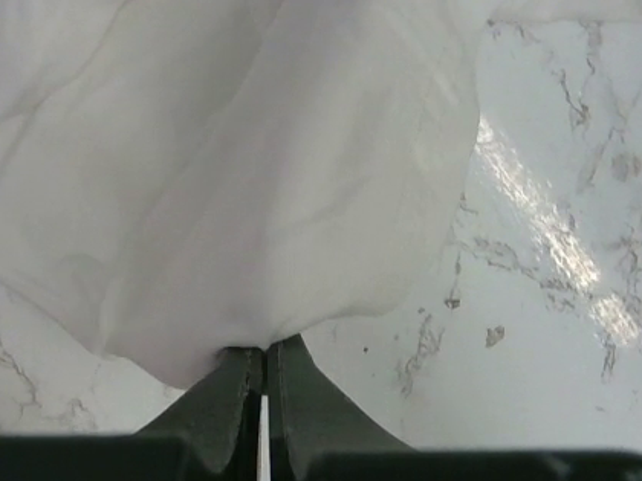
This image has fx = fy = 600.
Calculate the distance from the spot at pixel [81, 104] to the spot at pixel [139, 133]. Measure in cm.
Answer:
2.8 centimetres
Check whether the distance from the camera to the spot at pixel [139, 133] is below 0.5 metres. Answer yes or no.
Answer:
yes
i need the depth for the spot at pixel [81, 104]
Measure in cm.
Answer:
25.5 centimetres
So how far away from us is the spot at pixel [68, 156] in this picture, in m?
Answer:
0.258 metres
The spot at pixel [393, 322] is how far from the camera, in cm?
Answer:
27.5 centimetres
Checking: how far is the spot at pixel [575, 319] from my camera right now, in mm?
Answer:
279 millimetres
